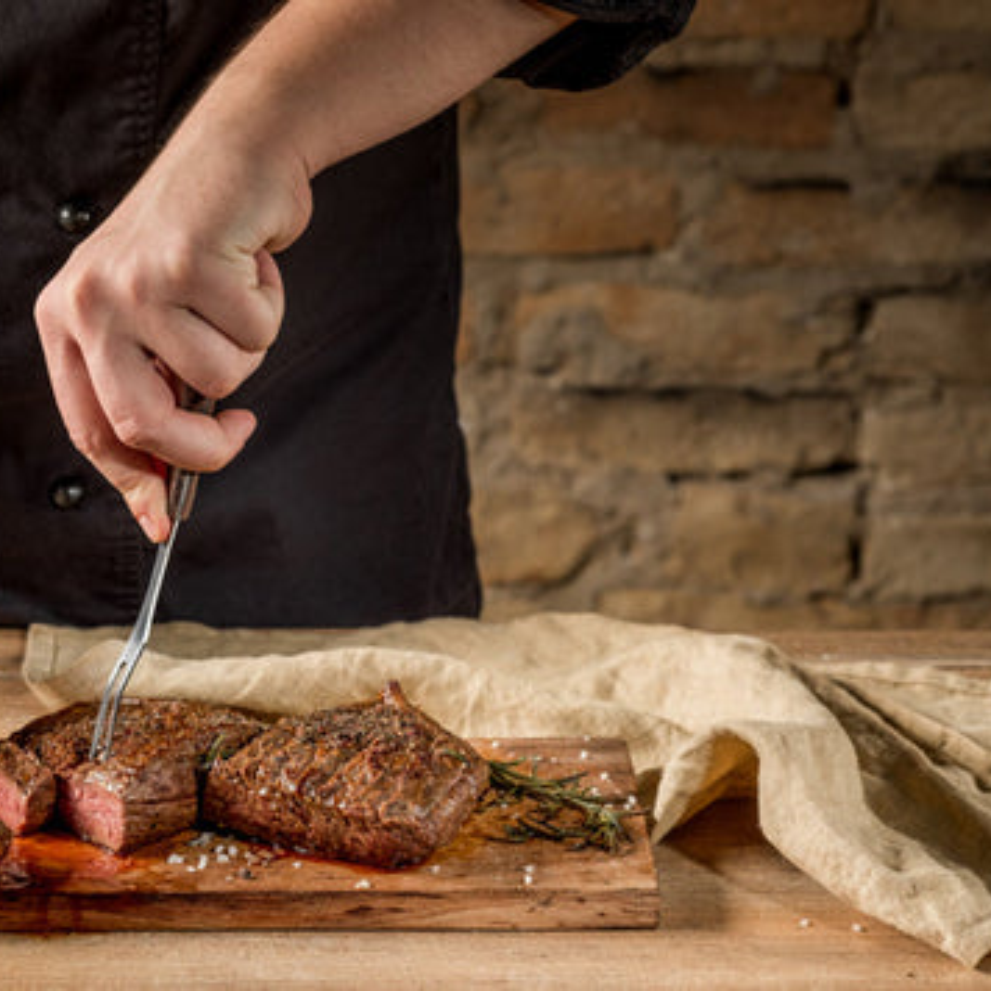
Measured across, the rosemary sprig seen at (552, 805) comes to 3 cm.
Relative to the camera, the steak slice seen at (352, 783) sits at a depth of 108 cm.
